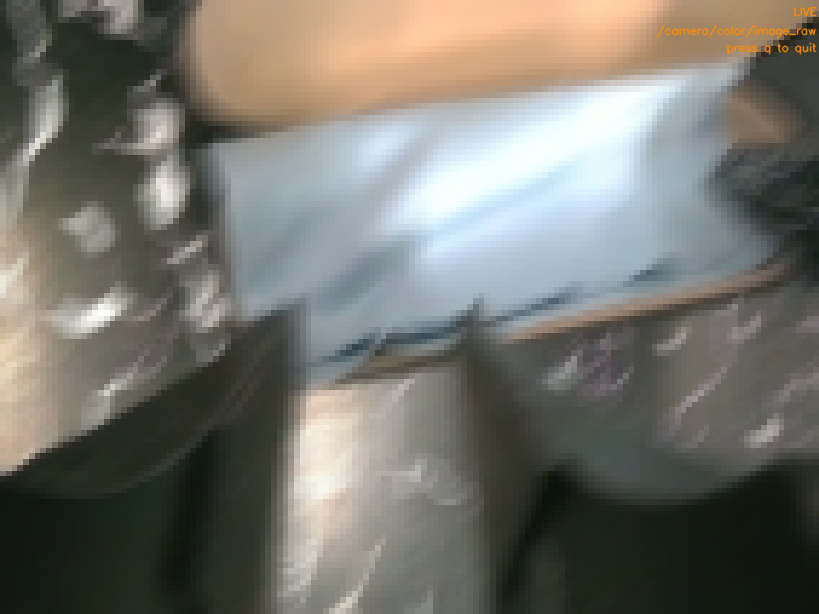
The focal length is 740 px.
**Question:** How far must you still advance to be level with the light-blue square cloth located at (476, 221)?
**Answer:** 30 millimetres from the fingertips.

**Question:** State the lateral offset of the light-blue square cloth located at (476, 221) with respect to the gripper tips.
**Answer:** 23 millimetres right.

